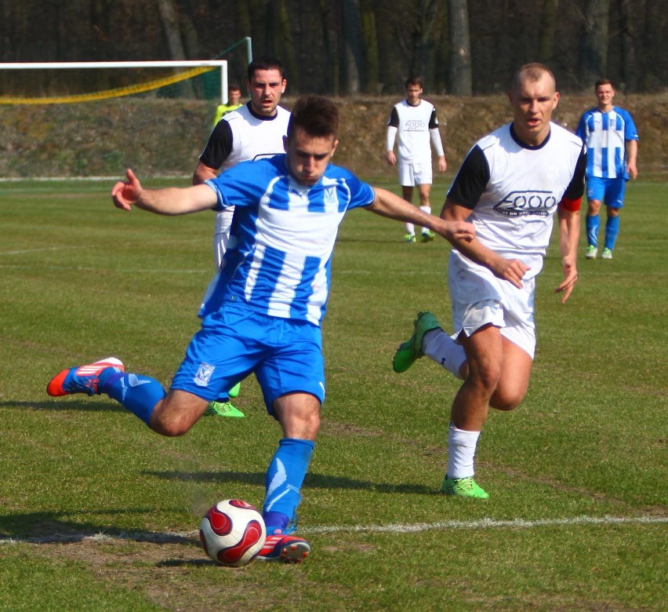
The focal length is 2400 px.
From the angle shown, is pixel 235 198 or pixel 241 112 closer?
pixel 235 198

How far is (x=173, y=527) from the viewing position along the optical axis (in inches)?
411

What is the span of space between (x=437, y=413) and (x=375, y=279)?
12540 mm

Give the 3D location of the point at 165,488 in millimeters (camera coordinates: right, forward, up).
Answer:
(-820, 11680, -889)

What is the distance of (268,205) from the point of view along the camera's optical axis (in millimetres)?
10031

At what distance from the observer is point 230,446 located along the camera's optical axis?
13437mm

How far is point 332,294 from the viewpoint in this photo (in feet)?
82.6

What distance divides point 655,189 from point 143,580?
54.0 metres

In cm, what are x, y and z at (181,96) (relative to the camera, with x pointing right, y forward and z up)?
(-397, 6237, 546)

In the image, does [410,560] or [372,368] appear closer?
[410,560]

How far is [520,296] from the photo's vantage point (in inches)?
466

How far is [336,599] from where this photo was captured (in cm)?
869

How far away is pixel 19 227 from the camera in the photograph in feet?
134

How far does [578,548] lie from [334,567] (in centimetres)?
116

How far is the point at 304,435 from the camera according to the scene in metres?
9.80

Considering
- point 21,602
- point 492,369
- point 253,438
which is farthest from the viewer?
point 253,438

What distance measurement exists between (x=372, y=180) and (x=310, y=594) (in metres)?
60.7

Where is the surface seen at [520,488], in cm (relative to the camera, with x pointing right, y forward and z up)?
(92, 1175, -89)

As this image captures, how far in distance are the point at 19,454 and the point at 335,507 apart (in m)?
2.51

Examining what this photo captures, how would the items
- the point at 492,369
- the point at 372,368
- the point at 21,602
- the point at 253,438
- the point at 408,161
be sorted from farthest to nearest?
1. the point at 408,161
2. the point at 372,368
3. the point at 253,438
4. the point at 492,369
5. the point at 21,602

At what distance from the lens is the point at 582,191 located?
12.0m

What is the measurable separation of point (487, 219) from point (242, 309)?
225 centimetres

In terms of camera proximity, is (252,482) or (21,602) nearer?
(21,602)
